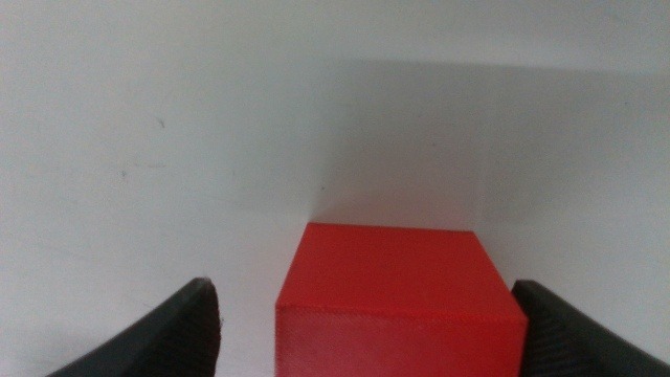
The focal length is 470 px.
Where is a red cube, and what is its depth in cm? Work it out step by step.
Pixel: (398, 298)
Edges: (277, 299), (514, 299)
Apparent span = 514 - 277 = 237 px
Actual span ≈ 5.2 cm
Depth = focal length × actual span / apparent span = 470 × 5.2 / 237 = 10.3 cm
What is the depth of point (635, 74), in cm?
12.9
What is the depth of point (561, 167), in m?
0.14
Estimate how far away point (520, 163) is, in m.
0.14
